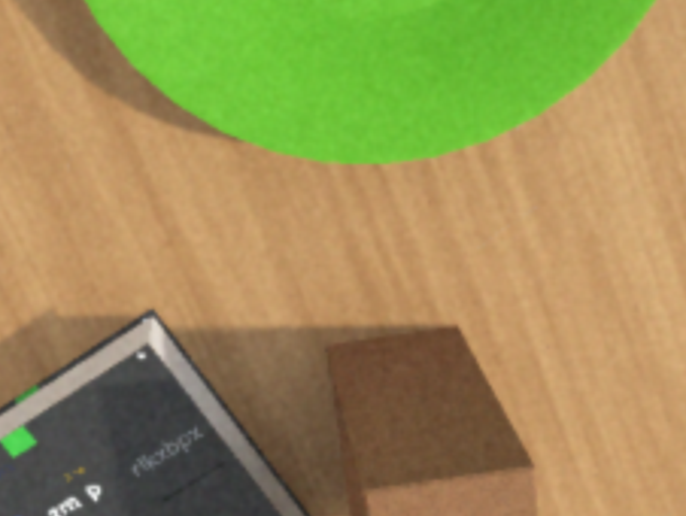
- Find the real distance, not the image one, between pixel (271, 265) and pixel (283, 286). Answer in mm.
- 8 millimetres.
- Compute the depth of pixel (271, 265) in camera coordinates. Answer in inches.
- 14.4 inches.
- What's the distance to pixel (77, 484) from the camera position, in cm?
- 35.0 centimetres.
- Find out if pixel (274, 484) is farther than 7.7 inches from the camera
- Yes.
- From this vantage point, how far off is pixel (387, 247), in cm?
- 36.8 centimetres.
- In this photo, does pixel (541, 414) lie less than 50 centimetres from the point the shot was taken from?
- Yes.
